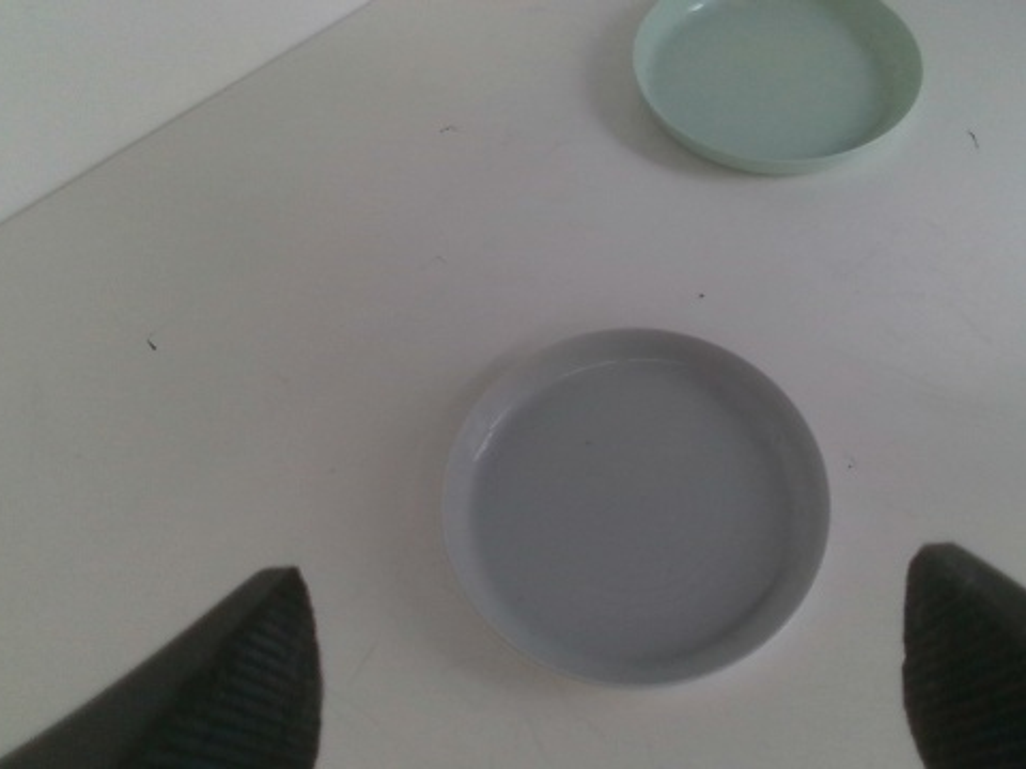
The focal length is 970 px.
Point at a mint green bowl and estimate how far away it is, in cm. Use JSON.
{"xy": [776, 80], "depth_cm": 68.7}
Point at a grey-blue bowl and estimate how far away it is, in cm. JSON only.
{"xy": [635, 498], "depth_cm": 49.2}
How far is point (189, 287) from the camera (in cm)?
59.3
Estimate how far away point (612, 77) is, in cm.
70.6
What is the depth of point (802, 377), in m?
0.542
